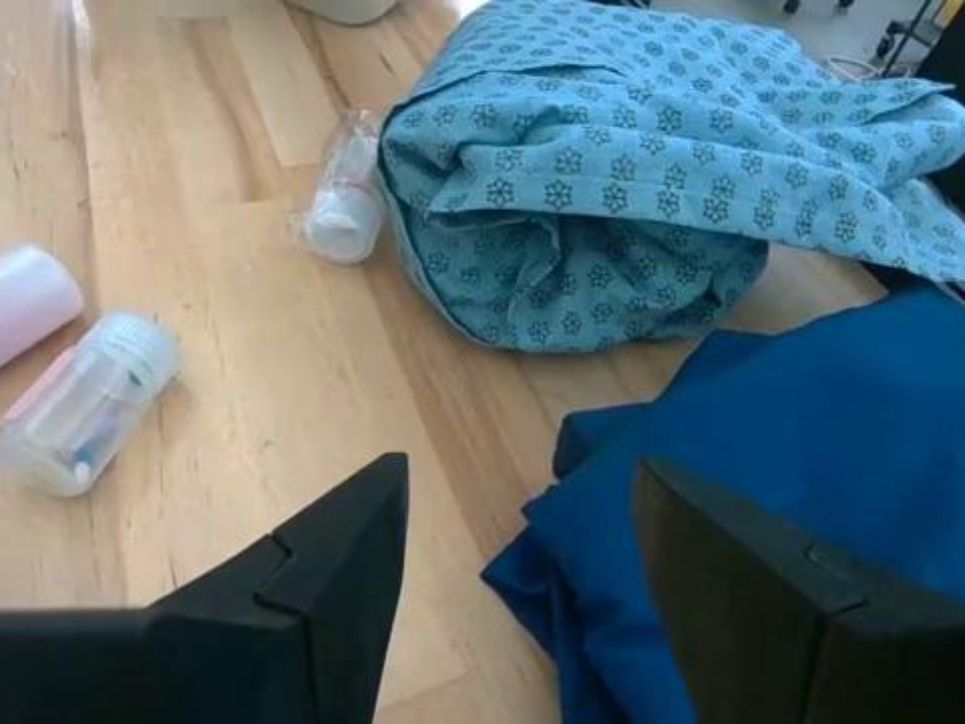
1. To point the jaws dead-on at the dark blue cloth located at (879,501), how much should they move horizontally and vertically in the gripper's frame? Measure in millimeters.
right by 115 millimeters; down by 54 millimeters
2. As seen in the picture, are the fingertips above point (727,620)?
yes
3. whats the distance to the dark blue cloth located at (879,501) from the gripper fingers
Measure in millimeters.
149 millimeters
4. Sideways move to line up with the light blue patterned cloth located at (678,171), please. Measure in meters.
right by 0.058 meters
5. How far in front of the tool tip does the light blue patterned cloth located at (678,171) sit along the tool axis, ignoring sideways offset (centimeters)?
13.2 centimeters
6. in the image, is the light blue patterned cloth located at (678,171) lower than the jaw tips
no
